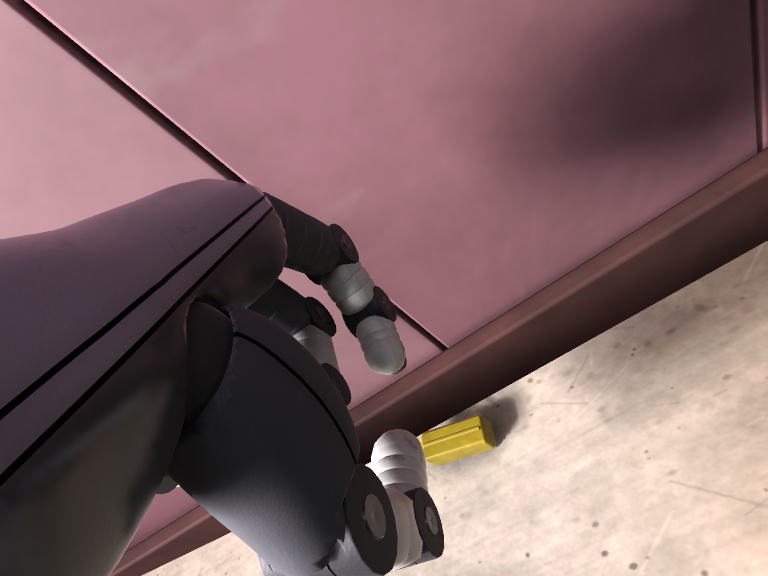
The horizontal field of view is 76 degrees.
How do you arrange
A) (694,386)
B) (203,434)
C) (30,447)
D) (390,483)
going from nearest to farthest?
(30,447) → (203,434) → (390,483) → (694,386)

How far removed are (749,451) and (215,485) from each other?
141 mm

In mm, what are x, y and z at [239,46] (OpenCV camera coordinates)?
(-47, -78, 159)

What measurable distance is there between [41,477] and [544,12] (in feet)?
0.645

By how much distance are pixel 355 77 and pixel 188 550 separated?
0.380 meters

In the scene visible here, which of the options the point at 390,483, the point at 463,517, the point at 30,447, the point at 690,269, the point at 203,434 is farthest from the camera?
the point at 690,269

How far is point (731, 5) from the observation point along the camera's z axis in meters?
0.194

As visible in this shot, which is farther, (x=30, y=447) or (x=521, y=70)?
(x=521, y=70)

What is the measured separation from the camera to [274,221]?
4.60 inches

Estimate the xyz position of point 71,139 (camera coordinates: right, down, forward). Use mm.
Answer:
(-105, -50, 165)

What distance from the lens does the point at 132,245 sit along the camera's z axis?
72mm

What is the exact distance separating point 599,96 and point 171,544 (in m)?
0.406

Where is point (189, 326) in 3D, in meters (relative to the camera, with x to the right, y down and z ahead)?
(-0.029, 0.006, 0.074)

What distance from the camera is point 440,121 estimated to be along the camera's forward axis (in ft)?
0.645

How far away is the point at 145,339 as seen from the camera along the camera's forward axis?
0.202 feet

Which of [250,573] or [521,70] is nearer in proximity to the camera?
[521,70]

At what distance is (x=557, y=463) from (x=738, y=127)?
19.5 cm

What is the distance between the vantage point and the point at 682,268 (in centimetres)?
29.0

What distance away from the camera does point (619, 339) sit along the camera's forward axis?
17.0 centimetres

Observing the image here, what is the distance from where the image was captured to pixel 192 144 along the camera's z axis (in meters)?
0.179

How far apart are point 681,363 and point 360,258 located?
138mm

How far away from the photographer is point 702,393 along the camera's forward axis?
149mm

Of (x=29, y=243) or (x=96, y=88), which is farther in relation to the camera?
(x=96, y=88)
